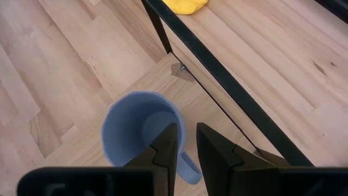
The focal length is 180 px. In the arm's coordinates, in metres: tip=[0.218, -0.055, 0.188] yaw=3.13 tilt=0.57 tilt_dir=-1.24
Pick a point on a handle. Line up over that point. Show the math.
Handle: pixel (187, 165)
Going straight down, the gripper lands at: (204, 130)
Gap right in the picture ~ -0.012 m
Gap up in the picture ~ -0.035 m
Picture right, in the arm's axes = (cos(yaw), sin(yaw)) = (cos(3.13), sin(3.13)) = (-1.000, 0.012)
Picture up, in the arm's axes = (-sin(yaw), cos(yaw)) = (-0.012, -1.000)
Move = gap right * picture right + gap up * picture up = -0.012 * (-1.000, 0.012) + (-0.035) * (-0.012, -1.000) = (0.012, 0.035) m
Target = tip + move = (0.218, -0.055) + (0.012, 0.035) = (0.230, -0.020) m
Length of the move = sqrt(0.012**2 + 0.035**2) = 0.037 m
Lined up before moving (within 0.02 m)? 0.037 >= 0.02, so no
